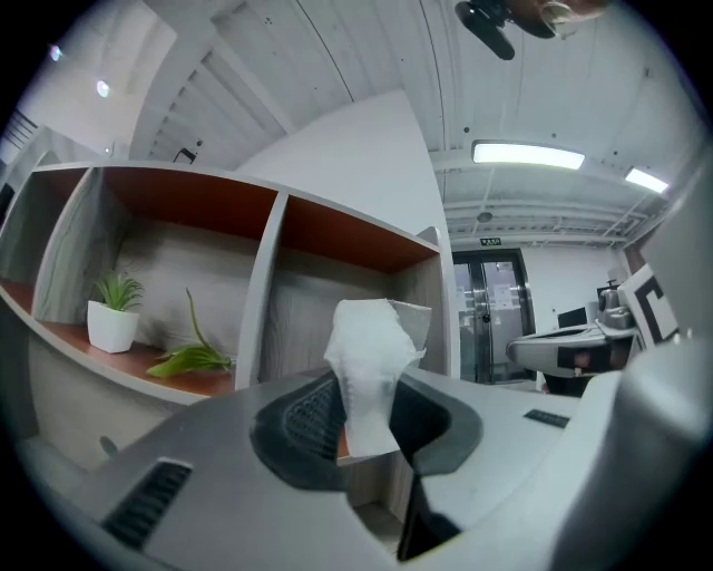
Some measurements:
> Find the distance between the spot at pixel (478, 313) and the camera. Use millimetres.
approximately 2456 mm
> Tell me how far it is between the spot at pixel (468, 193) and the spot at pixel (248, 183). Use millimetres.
approximately 2436 mm
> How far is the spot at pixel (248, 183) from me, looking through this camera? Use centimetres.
approximately 15 cm
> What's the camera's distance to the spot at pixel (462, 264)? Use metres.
approximately 2.79 m
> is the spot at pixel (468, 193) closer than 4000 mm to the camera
yep
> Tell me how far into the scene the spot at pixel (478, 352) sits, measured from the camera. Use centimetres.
approximately 228 cm
